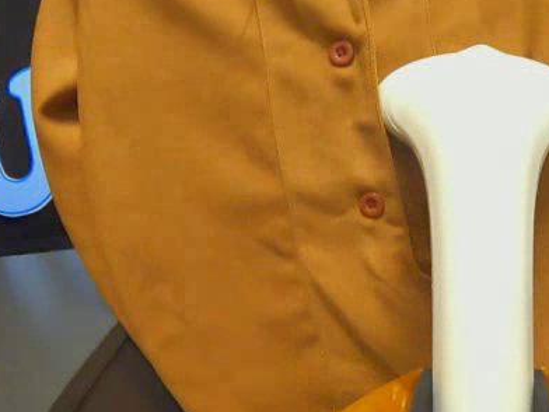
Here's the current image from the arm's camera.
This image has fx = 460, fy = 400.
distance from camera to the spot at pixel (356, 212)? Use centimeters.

Estimated at 26.6cm.

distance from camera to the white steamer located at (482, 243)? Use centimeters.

Estimated at 12.3cm.

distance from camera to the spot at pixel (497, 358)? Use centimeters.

Estimated at 11.0cm.

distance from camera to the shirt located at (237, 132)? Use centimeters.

Estimated at 28.4cm.

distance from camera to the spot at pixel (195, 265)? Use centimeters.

Estimated at 29.9cm.

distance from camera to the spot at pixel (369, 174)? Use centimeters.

Estimated at 25.9cm.

